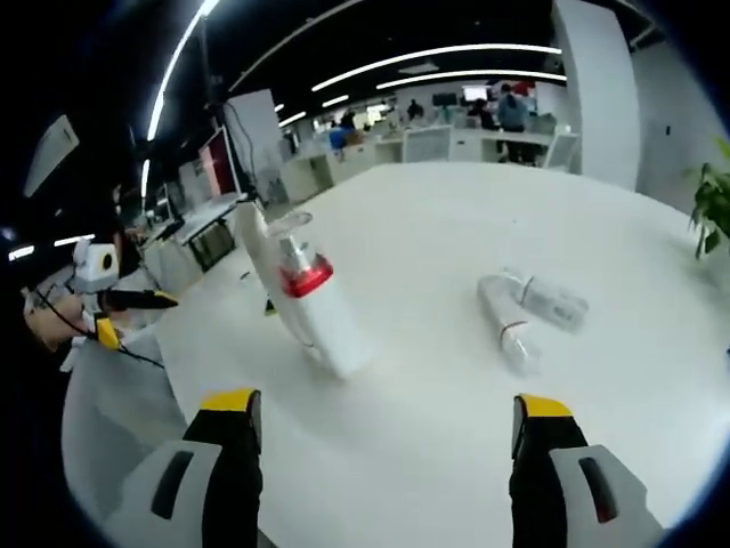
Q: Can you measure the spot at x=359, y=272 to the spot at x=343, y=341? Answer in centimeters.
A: 19.8 centimeters.
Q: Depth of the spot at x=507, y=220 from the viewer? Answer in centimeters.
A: 43.0 centimeters.
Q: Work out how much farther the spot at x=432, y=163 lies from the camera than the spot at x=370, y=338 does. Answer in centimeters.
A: 67.0 centimeters.
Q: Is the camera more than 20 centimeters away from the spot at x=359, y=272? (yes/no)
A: Yes.
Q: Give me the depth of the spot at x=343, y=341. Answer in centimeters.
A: 20.1 centimeters.
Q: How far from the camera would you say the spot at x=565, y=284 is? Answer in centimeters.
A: 26.5 centimeters.
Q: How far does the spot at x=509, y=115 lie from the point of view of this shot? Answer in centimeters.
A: 284.2 centimeters.
